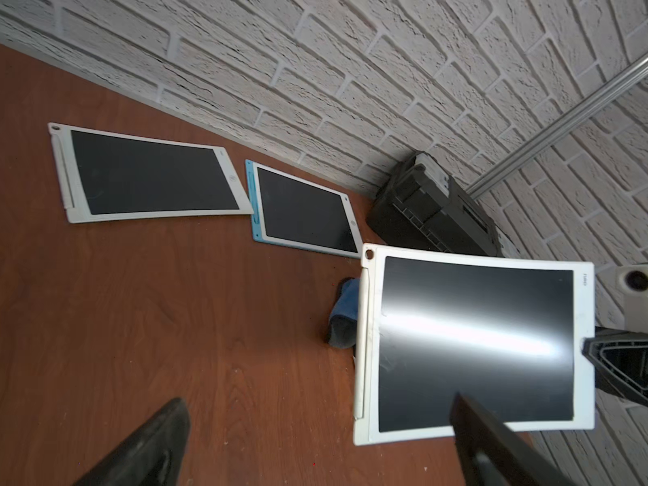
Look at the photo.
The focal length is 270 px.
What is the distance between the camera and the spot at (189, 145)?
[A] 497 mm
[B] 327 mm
A
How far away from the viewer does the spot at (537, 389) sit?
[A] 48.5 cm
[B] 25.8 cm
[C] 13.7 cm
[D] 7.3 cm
B
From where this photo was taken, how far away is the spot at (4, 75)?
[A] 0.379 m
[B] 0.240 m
A
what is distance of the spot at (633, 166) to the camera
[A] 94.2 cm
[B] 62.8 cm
B
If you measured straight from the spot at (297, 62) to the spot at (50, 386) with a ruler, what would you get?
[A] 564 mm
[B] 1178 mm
A
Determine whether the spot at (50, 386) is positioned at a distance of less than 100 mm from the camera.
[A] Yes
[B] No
B
